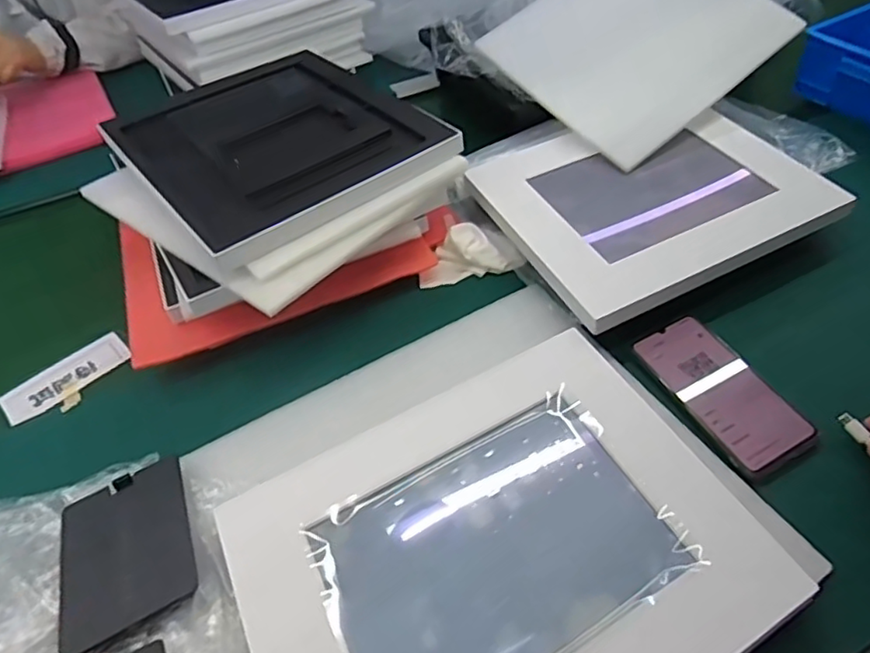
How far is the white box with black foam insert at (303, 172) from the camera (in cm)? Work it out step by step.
Edge pixels: (206, 253), (457, 128)
True size across the line of sight ≈ 27.8 cm
Size in pixels = √((457 - 206)² + (253 - 128)²) = 280 px
Focal length ≈ 620 px
Distance = focal length × true size / size in pixels = 620 × 27.8 / 280 = 61.6 cm
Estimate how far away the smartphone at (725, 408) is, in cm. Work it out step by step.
Edge pixels: (660, 331), (789, 460)
True size across the line of sight ≈ 14.7 cm
Size in pixels = √((789 - 660)² + (460 - 331)²) = 182 px
Distance = focal length × true size / size in pixels = 620 × 14.7 / 182 = 50.1 cm
